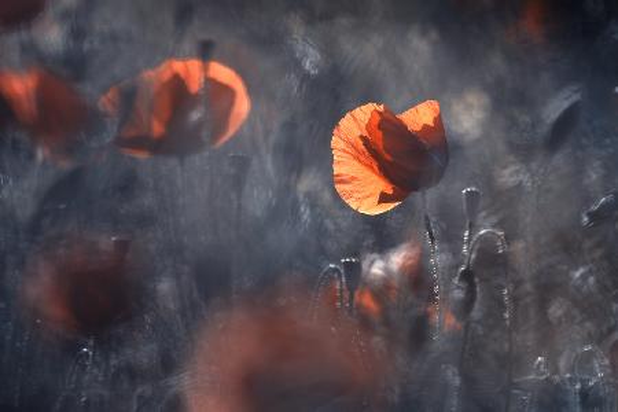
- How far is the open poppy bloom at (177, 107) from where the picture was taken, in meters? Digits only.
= 0.519
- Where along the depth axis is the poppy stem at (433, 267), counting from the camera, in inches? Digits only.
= 19.9
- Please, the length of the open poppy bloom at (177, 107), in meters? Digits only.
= 0.073
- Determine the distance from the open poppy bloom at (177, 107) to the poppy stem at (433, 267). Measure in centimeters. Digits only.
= 14.9
